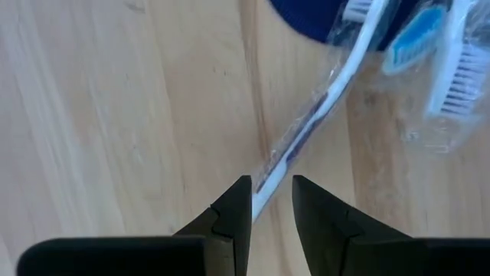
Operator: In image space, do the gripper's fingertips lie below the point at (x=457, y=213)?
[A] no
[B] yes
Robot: A
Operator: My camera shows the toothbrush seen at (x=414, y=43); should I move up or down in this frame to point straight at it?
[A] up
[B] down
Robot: A
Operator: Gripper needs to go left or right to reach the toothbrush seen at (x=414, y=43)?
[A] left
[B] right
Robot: B
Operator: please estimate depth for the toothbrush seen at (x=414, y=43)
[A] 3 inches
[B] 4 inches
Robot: B
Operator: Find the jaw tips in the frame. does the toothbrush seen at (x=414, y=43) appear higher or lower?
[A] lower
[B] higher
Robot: B
